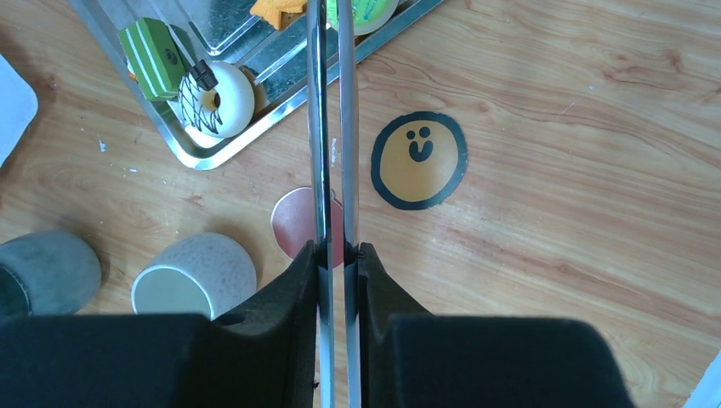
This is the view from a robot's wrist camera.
[INFO] point-to-point distance the spot at (25, 29)–the spot at (656, 275) (centimeters): 64.5
[INFO] distance between the spot at (189, 221) and the spot at (161, 337) (centimeters): 38.7
[INFO] distance from the spot at (61, 214) to the spot at (607, 276) (centimeters): 57.0
[INFO] the spot at (607, 276) observed depth (centimeters): 31.9
[INFO] the spot at (61, 214) depth (from camera) (centimeters): 41.5
[INFO] depth reading for the spot at (189, 221) (centimeters): 38.6
[INFO] the spot at (550, 257) range from camera (centimeters): 32.5
